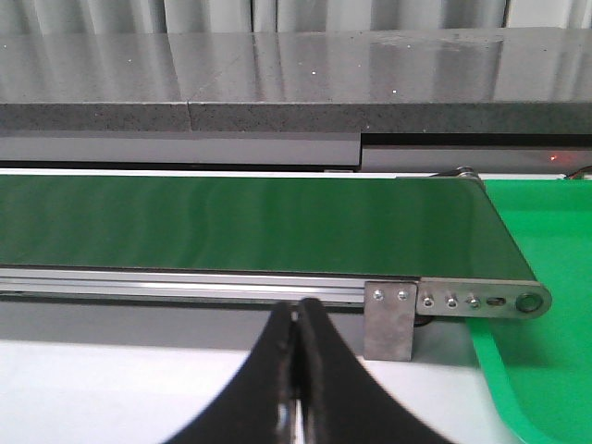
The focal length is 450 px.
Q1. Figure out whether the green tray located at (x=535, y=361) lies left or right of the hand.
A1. Right, as far as I can tell.

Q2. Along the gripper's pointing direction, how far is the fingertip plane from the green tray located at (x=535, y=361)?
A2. About 168 mm.

